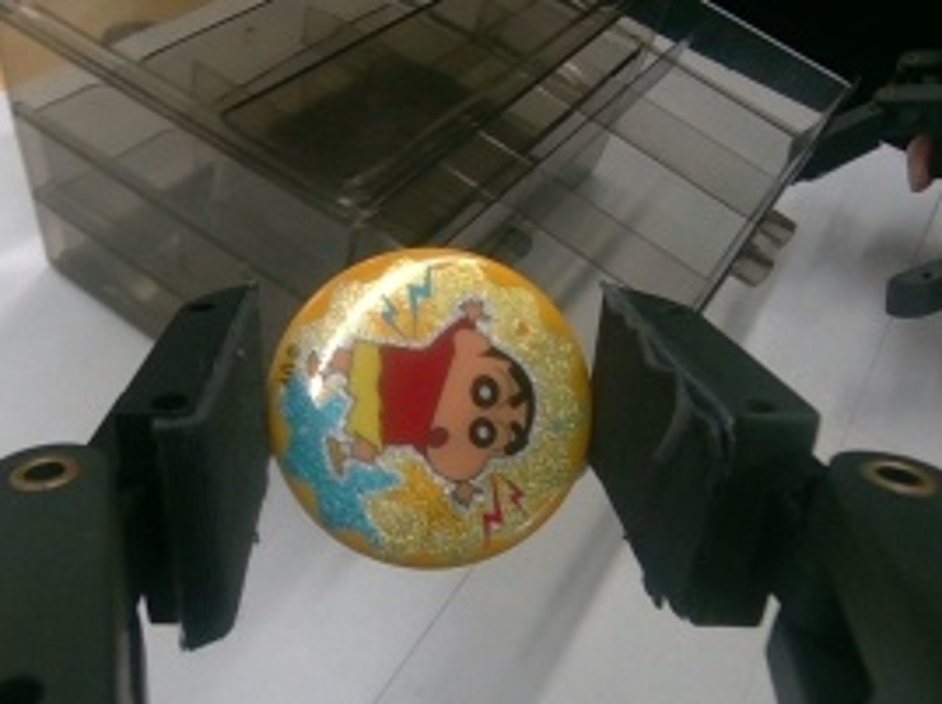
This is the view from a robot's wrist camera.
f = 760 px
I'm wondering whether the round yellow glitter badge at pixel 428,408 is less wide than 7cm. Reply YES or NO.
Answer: YES.
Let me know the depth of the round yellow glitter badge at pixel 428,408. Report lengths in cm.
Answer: 9.0
